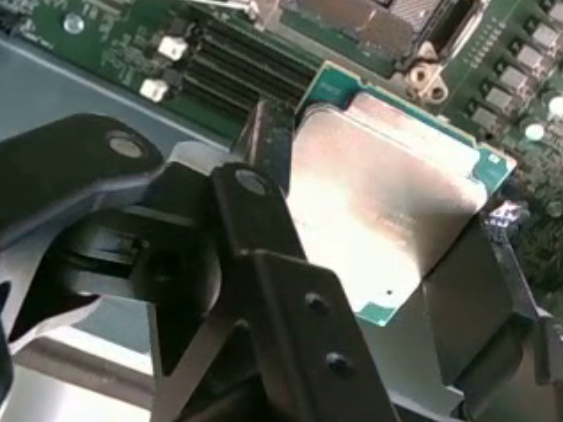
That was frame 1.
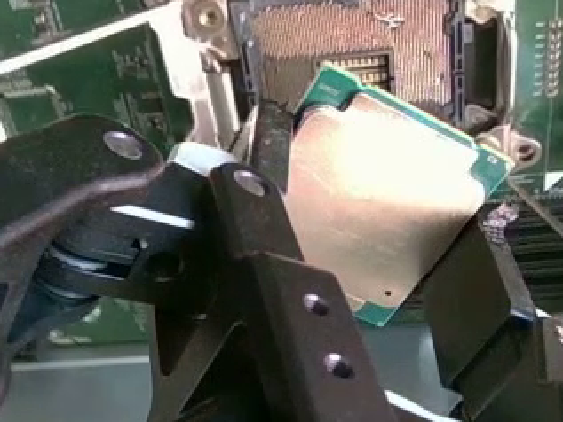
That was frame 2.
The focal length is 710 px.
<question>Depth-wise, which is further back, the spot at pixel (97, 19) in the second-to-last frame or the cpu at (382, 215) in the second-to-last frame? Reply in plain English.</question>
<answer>Of the spot at pixel (97, 19) in the second-to-last frame and the cpu at (382, 215) in the second-to-last frame, the one farther from the camera is the spot at pixel (97, 19) in the second-to-last frame.</answer>
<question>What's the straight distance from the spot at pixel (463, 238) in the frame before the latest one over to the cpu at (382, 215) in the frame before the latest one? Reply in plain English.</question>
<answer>The segment joining the spot at pixel (463, 238) in the frame before the latest one and the cpu at (382, 215) in the frame before the latest one has a length of 0.018 meters.</answer>
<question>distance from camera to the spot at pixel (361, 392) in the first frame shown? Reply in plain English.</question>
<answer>The distance between the lens and the spot at pixel (361, 392) in the first frame shown is 0.074 meters.</answer>
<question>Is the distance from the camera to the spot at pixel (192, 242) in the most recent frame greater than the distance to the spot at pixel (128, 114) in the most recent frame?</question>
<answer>no</answer>
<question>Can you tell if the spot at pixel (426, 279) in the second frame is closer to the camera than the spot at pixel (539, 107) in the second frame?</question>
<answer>yes</answer>
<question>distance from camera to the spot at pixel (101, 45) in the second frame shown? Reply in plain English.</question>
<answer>The spot at pixel (101, 45) in the second frame shown sits 0.194 meters from the camera.</answer>
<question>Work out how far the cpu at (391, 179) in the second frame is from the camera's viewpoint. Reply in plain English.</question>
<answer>The z-distance from the camera to the cpu at (391, 179) in the second frame is 0.146 meters.</answer>
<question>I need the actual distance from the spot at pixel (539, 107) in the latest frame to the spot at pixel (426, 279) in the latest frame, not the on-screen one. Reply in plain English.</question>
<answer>A straight line from the spot at pixel (539, 107) in the latest frame to the spot at pixel (426, 279) in the latest frame would be 0.070 meters long.</answer>
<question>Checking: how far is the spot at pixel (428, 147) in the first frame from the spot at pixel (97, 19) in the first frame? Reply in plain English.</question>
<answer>From the spot at pixel (428, 147) in the first frame to the spot at pixel (97, 19) in the first frame it is 0.196 meters.</answer>
